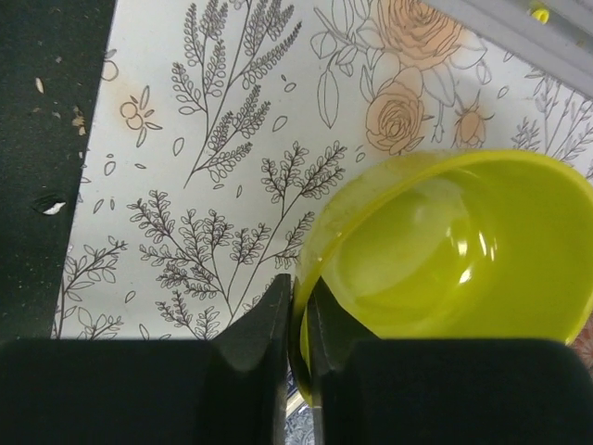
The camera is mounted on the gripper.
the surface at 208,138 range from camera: 0.141 metres
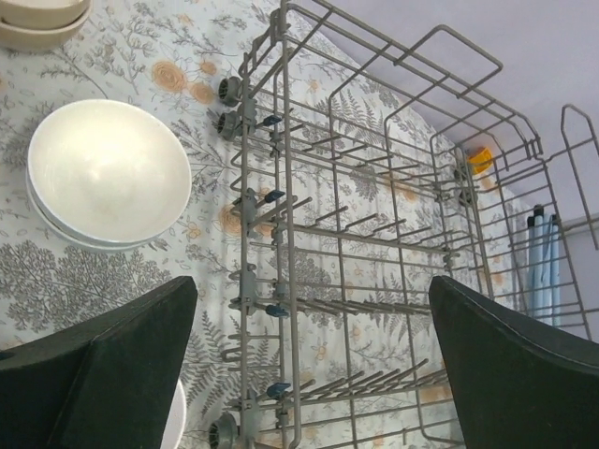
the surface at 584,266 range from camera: 0.878 metres
